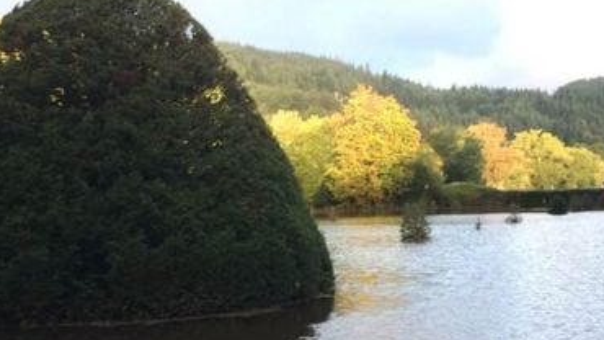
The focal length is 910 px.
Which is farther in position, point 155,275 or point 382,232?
point 382,232

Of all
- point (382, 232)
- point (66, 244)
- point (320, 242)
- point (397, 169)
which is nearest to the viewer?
point (66, 244)

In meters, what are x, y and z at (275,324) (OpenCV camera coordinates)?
(-0.34, 1.97, 11.58)

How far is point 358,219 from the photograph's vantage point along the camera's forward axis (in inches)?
1916

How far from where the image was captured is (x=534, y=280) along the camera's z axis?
15727 mm

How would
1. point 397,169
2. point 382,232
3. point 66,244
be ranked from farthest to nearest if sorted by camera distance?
point 397,169
point 382,232
point 66,244

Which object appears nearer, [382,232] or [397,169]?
[382,232]

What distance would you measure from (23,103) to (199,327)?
393 centimetres

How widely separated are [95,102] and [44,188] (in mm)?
1514

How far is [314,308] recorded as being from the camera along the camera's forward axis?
1296cm

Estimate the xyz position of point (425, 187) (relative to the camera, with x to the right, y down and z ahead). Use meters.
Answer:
(9.05, 1.26, 66.55)

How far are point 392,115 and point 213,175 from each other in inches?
2389

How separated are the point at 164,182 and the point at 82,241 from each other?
4.36 ft

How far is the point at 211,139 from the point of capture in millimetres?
12962

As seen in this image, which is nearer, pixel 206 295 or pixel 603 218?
pixel 206 295

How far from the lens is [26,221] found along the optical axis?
11698 millimetres

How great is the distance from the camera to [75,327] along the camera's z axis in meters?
11.6

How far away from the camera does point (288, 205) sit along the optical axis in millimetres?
13094

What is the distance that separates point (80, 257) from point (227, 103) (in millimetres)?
3179

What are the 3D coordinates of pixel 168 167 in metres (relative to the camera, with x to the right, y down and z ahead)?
(-1.81, -0.03, 12.46)

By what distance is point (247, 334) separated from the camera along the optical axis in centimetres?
1092

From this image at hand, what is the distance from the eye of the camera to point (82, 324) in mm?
11767

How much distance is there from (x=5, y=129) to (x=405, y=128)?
6007 centimetres
